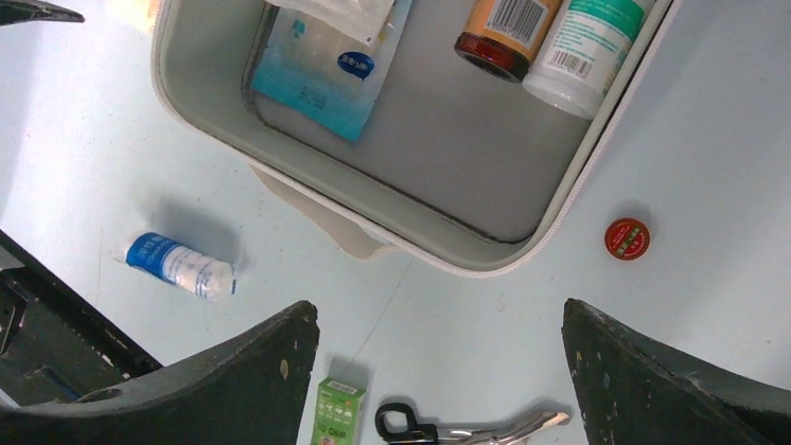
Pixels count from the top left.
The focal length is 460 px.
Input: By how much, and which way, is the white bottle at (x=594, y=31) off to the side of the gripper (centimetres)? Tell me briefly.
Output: 7.7 centimetres to the right, approximately.
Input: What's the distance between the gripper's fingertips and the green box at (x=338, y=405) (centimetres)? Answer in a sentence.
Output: The gap is 22.6 centimetres.
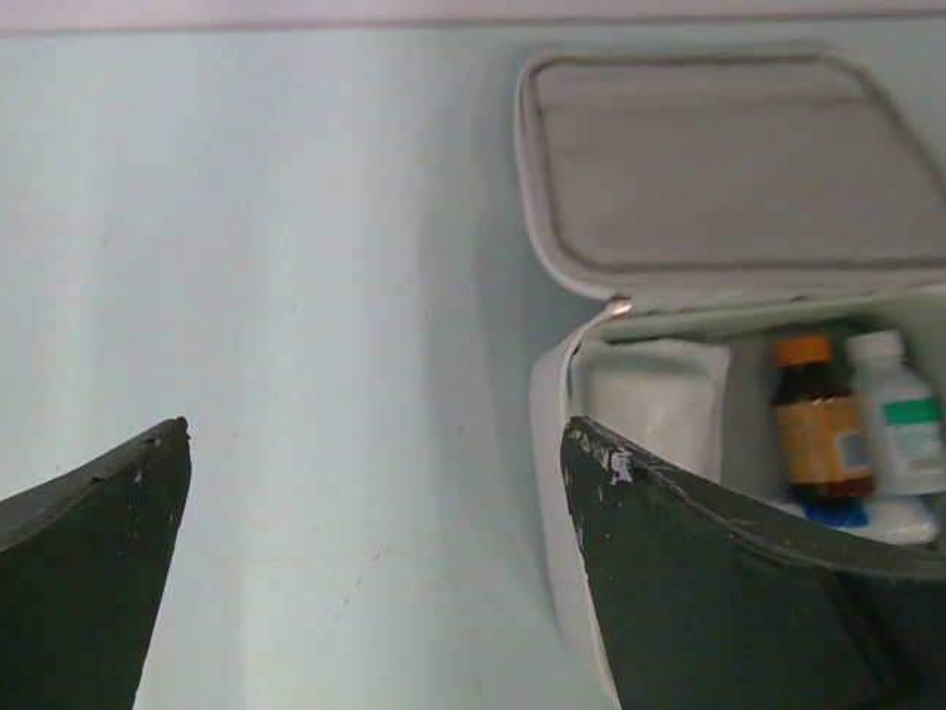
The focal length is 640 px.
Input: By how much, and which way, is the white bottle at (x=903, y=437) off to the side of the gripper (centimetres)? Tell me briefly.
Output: 31.7 centimetres to the right, approximately.
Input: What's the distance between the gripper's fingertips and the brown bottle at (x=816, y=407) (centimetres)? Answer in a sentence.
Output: The gap is 35.7 centimetres.
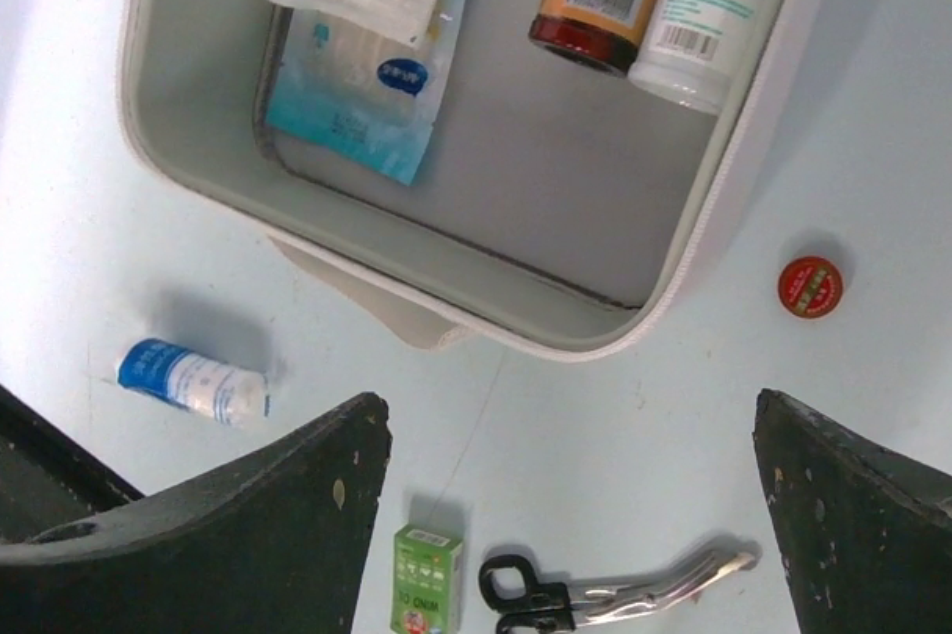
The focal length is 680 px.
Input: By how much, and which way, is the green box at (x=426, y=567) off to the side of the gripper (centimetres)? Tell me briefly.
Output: 7.5 centimetres to the left, approximately.
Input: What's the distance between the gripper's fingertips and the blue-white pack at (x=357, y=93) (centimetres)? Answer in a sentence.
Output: The gap is 24.2 centimetres.
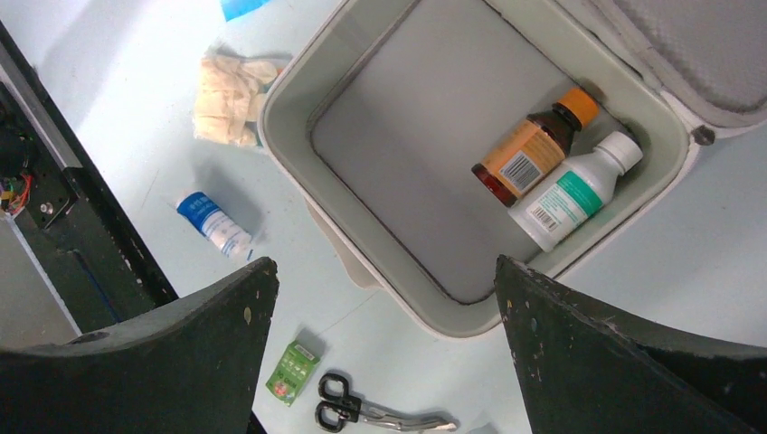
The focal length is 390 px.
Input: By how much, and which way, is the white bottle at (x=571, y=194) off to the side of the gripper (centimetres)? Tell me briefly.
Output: 13.6 centimetres to the right, approximately.
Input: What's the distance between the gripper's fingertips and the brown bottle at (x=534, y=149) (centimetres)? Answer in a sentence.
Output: The gap is 19.2 centimetres.
